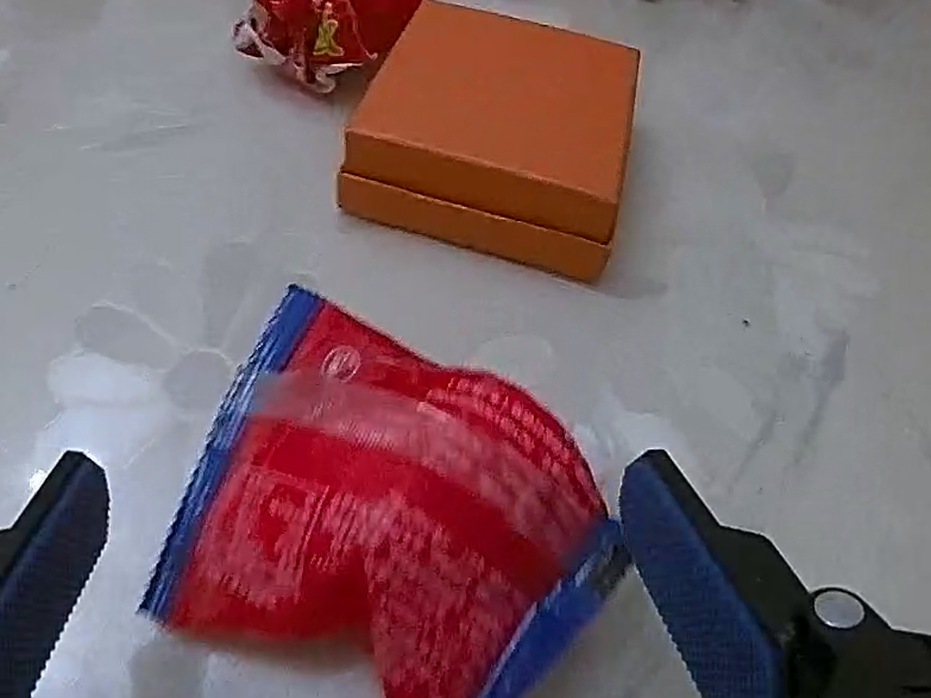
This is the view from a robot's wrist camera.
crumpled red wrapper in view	Yes.
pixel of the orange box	(502, 134)
